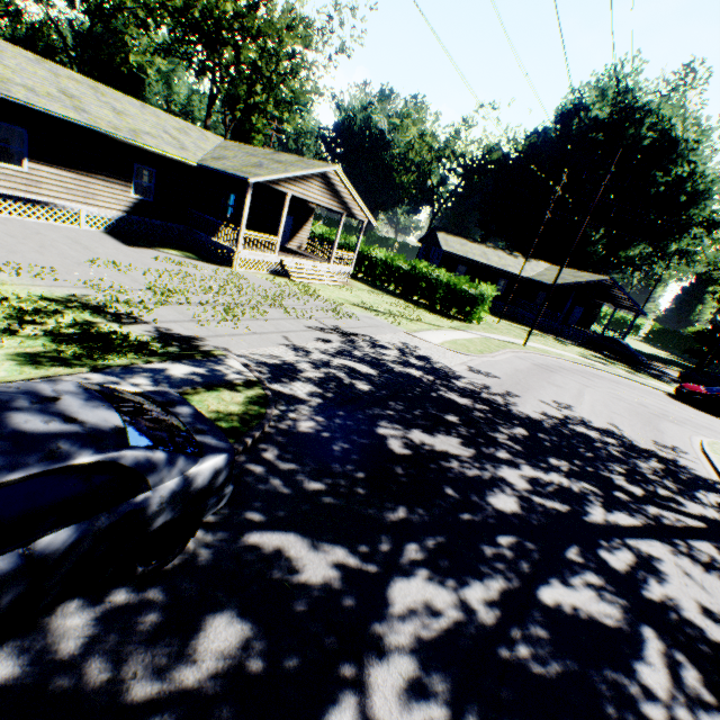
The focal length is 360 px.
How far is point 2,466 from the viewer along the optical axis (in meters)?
2.61

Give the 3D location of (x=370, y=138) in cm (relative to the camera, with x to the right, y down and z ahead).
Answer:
(196, -4064, 6619)

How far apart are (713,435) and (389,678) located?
21032mm

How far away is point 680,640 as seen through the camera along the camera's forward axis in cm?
508

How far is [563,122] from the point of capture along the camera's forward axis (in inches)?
2036

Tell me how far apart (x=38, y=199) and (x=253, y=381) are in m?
15.4

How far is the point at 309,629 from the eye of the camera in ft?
12.3

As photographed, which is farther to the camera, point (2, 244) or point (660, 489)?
point (2, 244)

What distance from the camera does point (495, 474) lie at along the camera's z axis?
772cm

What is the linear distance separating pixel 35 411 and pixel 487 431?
30.0ft

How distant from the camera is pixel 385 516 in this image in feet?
18.2

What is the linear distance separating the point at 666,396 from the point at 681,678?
79.0 feet

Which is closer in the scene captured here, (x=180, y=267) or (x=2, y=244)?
(x=2, y=244)

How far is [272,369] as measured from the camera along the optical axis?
9.07m

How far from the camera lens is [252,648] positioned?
3.44m

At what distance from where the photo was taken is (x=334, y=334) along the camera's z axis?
13.7 metres

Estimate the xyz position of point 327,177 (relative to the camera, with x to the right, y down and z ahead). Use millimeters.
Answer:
(-1880, -10720, 21109)

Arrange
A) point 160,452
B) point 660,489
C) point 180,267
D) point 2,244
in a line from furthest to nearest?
1. point 180,267
2. point 2,244
3. point 660,489
4. point 160,452

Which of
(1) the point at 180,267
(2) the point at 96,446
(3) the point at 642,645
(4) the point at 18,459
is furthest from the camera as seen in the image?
(1) the point at 180,267

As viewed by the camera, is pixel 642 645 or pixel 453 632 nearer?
pixel 453 632

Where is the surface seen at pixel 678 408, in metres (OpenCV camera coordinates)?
(18.01, 2.76, 20.33)

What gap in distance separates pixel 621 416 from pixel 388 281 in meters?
19.1

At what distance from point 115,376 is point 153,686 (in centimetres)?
526
